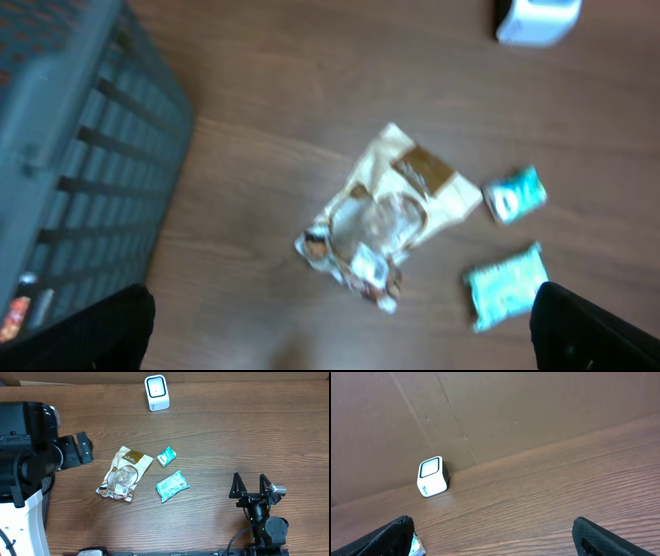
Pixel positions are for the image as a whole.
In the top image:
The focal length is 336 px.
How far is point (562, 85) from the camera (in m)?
0.50
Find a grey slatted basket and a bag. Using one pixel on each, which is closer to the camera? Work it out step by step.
Grey slatted basket: pixel (71, 155), depth ~ 22.5 cm
Bag: pixel (387, 214), depth ~ 44.7 cm
Compare the depths: 22.5 < 44.7
Closer: grey slatted basket
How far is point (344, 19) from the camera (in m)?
0.49
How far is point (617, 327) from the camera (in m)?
0.07
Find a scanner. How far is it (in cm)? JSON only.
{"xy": [537, 19], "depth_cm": 44.3}
